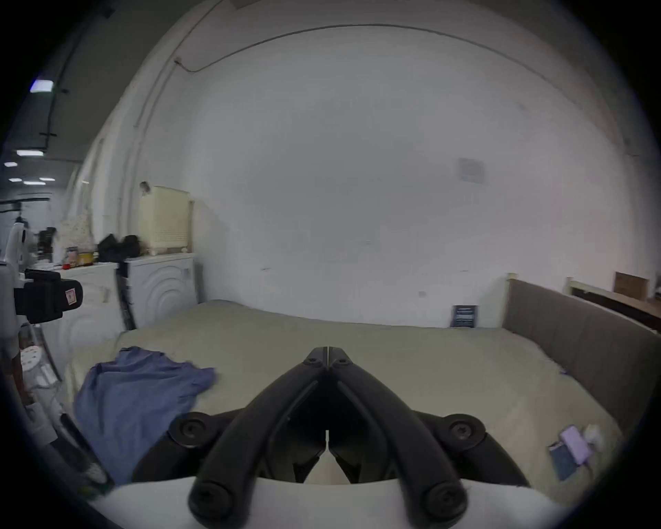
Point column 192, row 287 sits 47.2 inches from the camera.
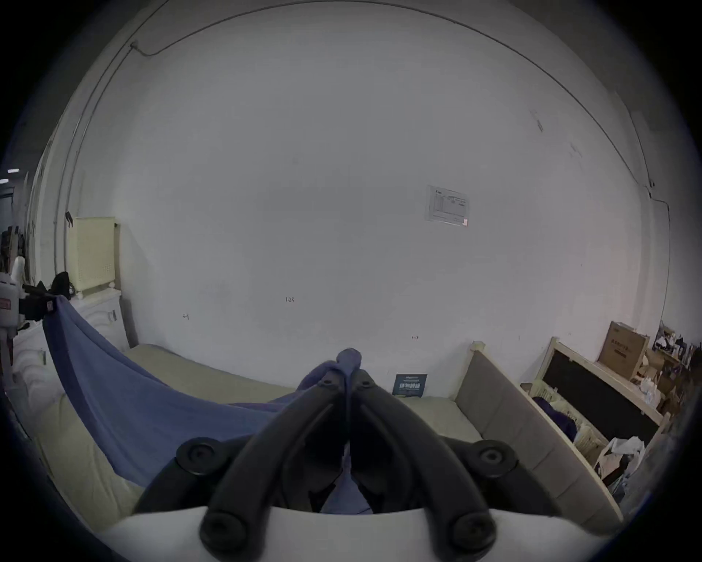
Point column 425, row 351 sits 37.7 inches from the camera.
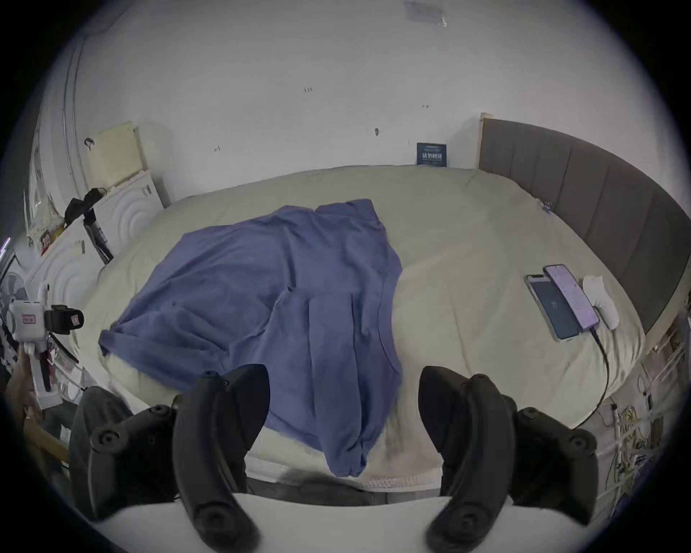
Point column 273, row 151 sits 38.5 inches from the camera.
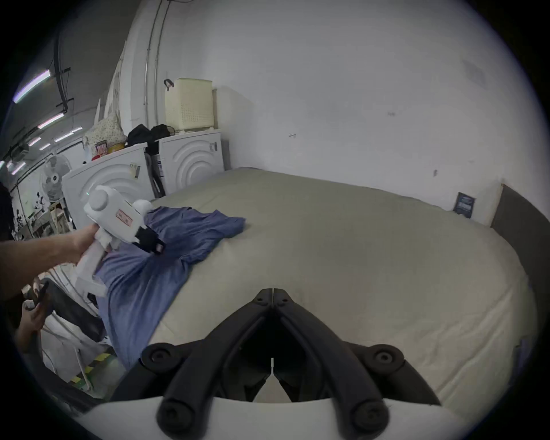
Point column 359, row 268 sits 12.7 inches from the camera.
